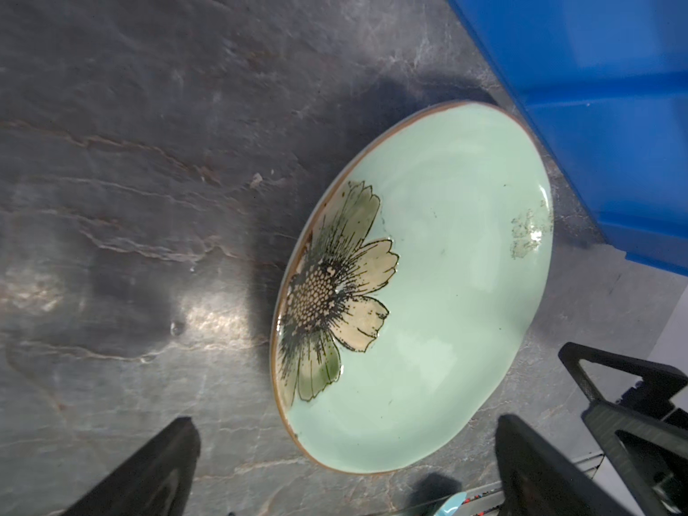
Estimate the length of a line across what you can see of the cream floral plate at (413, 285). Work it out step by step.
Real size ≈ 18.4 cm
Edges: (326, 465), (497, 108)
Size in the image = √((497 - 326)² + (465 - 108)²) = 396 px
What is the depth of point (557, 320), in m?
0.304
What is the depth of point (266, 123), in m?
0.116
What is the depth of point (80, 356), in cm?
10.8
